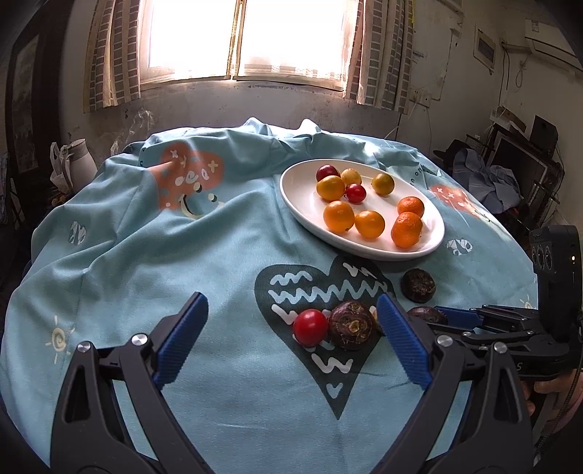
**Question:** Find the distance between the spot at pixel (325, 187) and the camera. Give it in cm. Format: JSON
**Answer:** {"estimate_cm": 31.8}

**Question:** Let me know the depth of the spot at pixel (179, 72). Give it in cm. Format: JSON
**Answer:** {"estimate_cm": 75.2}

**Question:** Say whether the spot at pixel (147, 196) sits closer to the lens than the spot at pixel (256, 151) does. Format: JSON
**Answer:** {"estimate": true}

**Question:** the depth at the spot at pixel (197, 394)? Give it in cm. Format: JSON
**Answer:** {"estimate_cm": 12.2}

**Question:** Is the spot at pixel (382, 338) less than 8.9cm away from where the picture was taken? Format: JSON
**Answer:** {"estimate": false}

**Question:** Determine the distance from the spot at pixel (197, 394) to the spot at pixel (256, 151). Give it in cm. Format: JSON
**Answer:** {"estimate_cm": 37.1}

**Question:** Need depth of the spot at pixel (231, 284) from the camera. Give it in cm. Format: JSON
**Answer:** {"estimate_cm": 20.0}

